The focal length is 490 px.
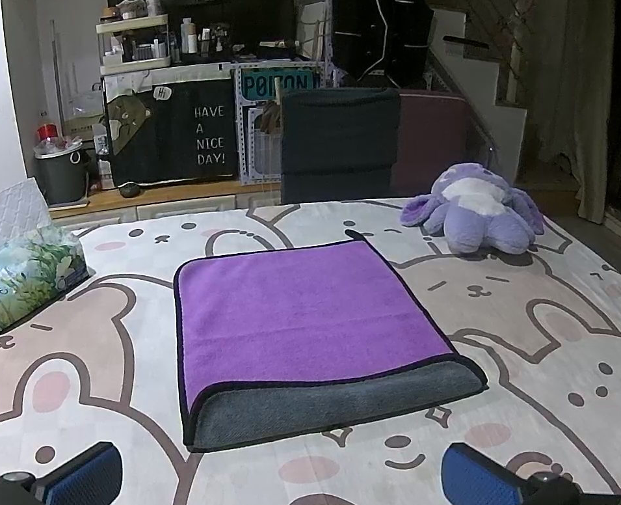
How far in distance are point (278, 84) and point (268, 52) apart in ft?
1.153

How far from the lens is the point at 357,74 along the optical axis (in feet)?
7.182

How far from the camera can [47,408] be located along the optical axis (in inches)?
16.52

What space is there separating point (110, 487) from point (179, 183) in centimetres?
235.3

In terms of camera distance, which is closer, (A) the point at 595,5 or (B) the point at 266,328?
(B) the point at 266,328

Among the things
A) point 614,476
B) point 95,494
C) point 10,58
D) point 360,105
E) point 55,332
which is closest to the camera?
point 95,494

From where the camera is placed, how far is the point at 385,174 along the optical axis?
1.603 meters

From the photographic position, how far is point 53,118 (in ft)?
7.575

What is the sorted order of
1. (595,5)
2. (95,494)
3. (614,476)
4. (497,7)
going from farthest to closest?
1. (595,5)
2. (497,7)
3. (614,476)
4. (95,494)

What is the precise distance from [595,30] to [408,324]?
120.28 inches

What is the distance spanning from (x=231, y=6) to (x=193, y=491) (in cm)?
248.8

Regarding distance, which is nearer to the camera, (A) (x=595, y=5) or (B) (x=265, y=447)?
(B) (x=265, y=447)

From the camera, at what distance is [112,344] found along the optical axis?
51.4 cm

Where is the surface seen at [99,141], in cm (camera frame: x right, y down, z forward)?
(-105.9, -60.2, 229.0)

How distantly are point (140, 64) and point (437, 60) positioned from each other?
4.673ft

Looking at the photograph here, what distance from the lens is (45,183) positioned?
2.158 m

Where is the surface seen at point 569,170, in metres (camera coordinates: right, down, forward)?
(1.806, -0.638, 3.044)

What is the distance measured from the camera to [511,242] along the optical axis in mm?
687

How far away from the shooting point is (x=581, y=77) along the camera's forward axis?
8.900 feet

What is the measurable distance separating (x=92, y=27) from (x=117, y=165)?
80.2cm

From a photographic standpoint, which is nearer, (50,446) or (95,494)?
(95,494)

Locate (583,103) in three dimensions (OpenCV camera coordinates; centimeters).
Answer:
(179.6, -105.5, 275.5)

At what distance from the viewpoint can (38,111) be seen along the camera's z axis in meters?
2.164
